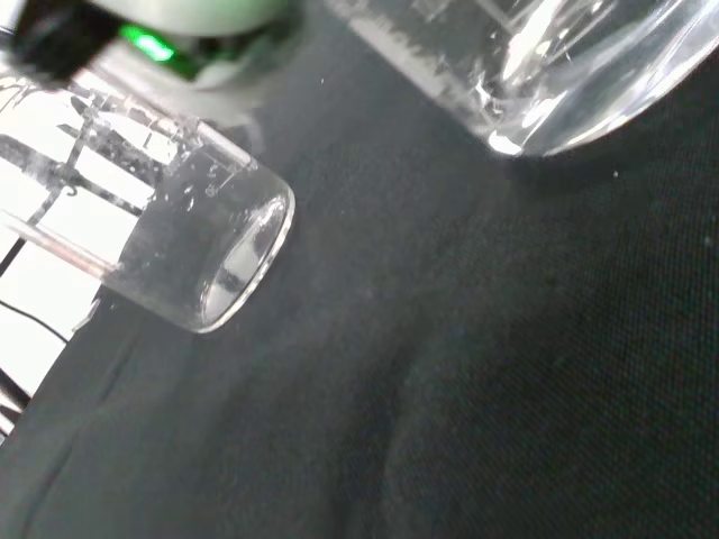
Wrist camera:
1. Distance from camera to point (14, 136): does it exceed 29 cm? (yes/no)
no
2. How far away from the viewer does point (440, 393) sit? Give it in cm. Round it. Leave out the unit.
11
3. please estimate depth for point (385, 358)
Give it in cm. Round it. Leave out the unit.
13
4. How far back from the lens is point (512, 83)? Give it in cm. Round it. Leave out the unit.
11
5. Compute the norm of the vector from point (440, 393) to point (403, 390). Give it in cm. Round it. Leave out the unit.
1
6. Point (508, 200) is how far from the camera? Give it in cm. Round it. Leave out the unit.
13
